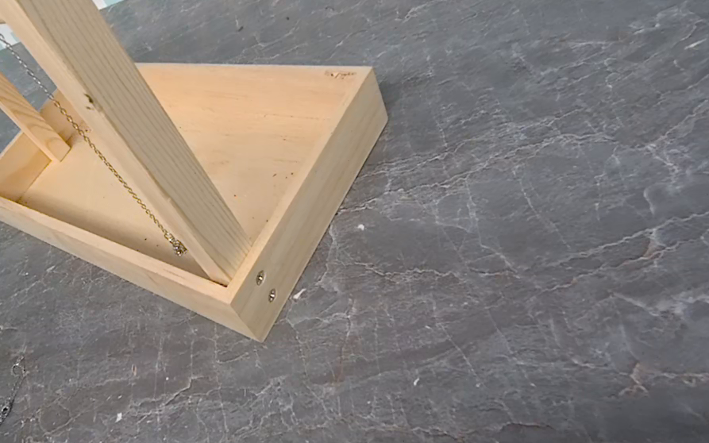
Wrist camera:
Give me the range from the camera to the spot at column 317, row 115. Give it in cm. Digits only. 35.0
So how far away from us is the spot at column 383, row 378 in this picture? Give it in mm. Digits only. 240
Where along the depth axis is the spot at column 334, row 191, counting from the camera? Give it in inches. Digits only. 11.6
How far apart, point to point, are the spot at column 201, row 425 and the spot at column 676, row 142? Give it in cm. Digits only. 24.4
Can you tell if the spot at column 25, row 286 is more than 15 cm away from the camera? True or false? True.
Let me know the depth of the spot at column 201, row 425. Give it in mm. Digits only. 246
